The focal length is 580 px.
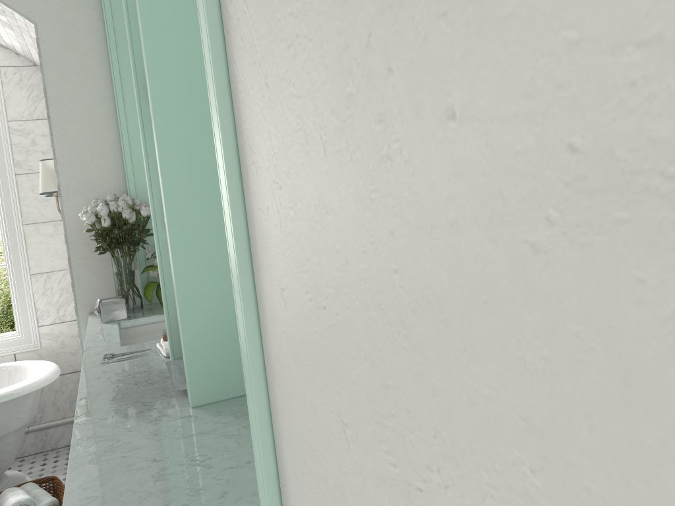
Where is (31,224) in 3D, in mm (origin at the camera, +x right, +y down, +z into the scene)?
(-2220, -30, 4243)

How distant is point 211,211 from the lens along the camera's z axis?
1547 mm

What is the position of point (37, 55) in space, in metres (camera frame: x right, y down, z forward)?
(-1.99, -1.15, 3.88)

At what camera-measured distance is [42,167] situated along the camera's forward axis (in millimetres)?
3496

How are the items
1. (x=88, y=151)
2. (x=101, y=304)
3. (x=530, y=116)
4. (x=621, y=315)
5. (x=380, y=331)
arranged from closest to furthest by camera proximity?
(x=621, y=315) < (x=530, y=116) < (x=380, y=331) < (x=101, y=304) < (x=88, y=151)

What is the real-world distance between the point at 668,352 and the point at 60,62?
355cm

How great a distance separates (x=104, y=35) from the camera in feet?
10.8

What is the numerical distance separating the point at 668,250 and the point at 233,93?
619mm

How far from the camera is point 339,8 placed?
0.41m

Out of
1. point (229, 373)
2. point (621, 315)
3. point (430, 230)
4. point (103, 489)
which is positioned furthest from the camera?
point (229, 373)

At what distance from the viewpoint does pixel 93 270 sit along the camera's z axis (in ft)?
10.8

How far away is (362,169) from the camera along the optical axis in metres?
0.41

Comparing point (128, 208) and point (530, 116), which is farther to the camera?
point (128, 208)

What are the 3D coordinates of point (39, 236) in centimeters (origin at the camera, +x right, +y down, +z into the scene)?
(-218, 6, 426)

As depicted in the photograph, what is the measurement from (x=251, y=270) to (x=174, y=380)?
1.09 m

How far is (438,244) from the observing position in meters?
0.33

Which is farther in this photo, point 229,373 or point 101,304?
point 101,304

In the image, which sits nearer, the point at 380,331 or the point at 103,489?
the point at 380,331

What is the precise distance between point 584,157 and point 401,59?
0.49 ft

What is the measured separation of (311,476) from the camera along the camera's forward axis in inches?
24.8

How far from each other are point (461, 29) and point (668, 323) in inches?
6.4

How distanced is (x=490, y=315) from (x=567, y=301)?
55 mm

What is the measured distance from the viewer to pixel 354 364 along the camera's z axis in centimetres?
47
